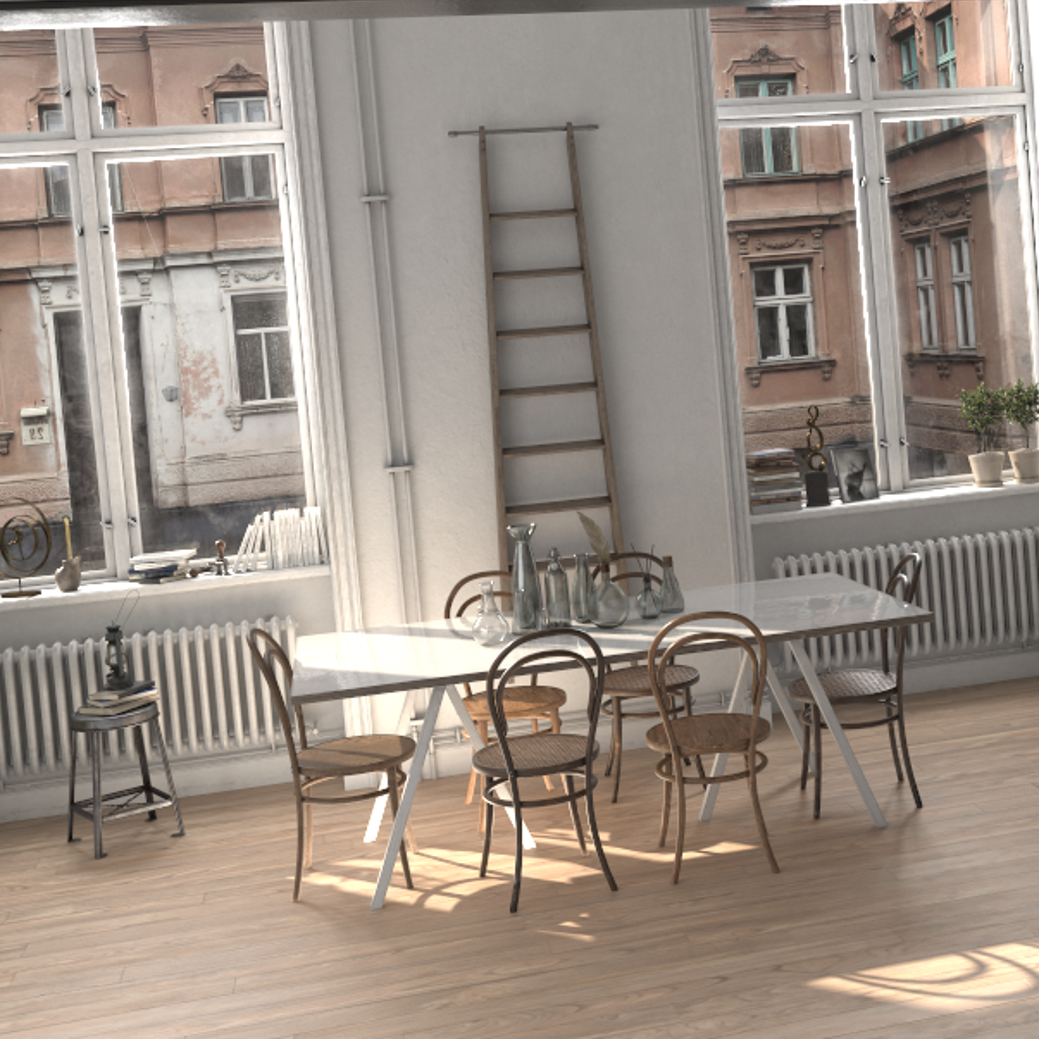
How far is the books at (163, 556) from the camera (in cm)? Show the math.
Edge pixels: (129, 560), (195, 555)
Physical span ≈ 29.2 cm
Apparent span = √((195 - 129)² + (560 - 555)²) = 66 px
Focal length ≈ 1530 px
Depth = focal length · physical span / apparent span = 1530 · 29.2 / 66 = 676.9 cm
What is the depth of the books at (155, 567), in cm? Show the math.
Edge pixels: (128, 570), (190, 564)
Physical span ≈ 27.1 cm
Apparent span = √((190 - 128)² + (570 - 564)²) = 62 px
Depth = focal length · physical span / apparent span = 1530 · 27.1 / 62 = 668.8 cm
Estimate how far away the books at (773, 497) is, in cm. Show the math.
Edge pixels: (750, 499), (802, 497)
Physical span ≈ 25.0 cm
Apparent span = √((802 - 750)² + (499 - 497)²) = 52 px
Depth = focal length · physical span / apparent span = 1530 · 25.0 / 52 = 735.6 cm
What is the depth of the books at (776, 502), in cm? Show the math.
Edge pixels: (750, 506), (803, 501)
Physical span ≈ 25.6 cm
Apparent span = √((803 - 750)² + (506 - 501)²) = 53 px
Depth = focal length · physical span / apparent span = 1530 · 25.6 / 53 = 739.0 cm
